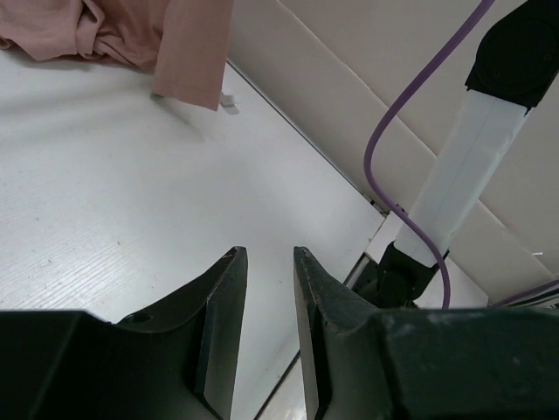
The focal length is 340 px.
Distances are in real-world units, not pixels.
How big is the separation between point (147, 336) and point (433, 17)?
2.186 ft

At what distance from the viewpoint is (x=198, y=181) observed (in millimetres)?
499

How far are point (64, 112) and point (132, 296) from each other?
10.60 inches

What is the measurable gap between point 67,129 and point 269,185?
296 millimetres

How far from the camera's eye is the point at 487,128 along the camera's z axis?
0.316 meters

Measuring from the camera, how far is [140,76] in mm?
560

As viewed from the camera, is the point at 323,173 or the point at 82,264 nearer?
the point at 82,264

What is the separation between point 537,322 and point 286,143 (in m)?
0.653

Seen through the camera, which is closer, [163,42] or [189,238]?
[189,238]

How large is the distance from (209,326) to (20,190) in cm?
39.4

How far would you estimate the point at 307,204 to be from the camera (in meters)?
0.595

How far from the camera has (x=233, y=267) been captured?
0.373 ft

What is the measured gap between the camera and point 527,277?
65.8cm

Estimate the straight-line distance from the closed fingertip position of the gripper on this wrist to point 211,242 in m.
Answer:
0.314

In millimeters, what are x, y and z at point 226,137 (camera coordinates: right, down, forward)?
(-95, -132, 585)

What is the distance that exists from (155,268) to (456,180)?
34.2 centimetres

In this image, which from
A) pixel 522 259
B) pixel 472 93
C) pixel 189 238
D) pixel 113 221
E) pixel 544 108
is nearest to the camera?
pixel 472 93

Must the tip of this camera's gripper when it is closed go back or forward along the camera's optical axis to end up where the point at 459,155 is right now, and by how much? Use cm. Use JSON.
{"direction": "forward", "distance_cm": 19.0}

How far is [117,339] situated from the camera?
41 millimetres

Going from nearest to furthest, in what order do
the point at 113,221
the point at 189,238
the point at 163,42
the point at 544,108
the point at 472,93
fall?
1. the point at 472,93
2. the point at 113,221
3. the point at 189,238
4. the point at 163,42
5. the point at 544,108

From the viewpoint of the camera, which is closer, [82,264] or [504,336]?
[504,336]

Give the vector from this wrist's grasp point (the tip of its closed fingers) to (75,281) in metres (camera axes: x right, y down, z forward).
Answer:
(-0.202, 0.051, 0.192)

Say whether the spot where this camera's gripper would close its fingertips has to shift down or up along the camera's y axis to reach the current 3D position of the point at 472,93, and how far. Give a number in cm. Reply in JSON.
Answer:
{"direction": "up", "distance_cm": 12.8}

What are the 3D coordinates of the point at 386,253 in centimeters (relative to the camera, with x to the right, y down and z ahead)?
(13.4, 4.9, 43.9)

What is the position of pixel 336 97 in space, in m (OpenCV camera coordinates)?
(0.112, -0.240, 0.698)

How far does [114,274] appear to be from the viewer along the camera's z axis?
0.365 meters

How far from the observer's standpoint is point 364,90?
0.662 metres
